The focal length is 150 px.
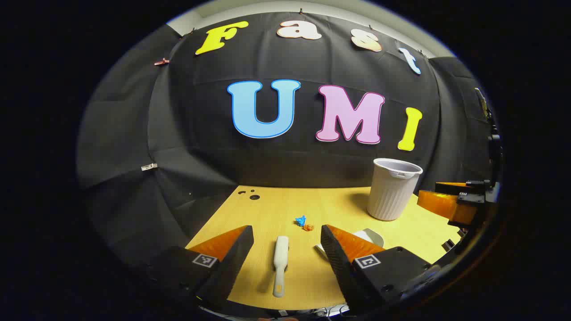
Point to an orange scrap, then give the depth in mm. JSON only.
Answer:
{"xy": [308, 228], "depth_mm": 476}

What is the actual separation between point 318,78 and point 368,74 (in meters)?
0.300

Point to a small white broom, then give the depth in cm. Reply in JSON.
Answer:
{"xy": [279, 263], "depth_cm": 27.9}

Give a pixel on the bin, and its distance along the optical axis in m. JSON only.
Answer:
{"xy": [393, 189], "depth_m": 0.412}

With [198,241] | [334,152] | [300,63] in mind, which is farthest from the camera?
[334,152]

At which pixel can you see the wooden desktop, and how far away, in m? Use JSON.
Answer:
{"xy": [267, 209], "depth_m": 0.624}

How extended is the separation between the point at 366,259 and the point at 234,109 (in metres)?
0.748

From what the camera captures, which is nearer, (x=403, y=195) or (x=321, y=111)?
(x=403, y=195)

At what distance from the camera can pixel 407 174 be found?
353 millimetres

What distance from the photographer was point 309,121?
0.663 meters

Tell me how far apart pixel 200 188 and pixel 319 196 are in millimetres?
728

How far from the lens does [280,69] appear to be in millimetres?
544

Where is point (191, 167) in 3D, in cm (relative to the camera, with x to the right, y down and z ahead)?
(-56.4, 2.8, 72.9)

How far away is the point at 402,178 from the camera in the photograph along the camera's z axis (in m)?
0.368

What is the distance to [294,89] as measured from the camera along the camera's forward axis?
23.22 inches

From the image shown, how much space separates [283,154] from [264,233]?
44.9 cm

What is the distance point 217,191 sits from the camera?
820 mm

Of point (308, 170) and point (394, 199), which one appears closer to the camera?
point (394, 199)

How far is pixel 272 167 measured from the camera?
30.41 inches

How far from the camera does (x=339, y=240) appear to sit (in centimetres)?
11.6

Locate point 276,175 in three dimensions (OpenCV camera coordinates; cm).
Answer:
(-4.7, 7.4, 79.7)
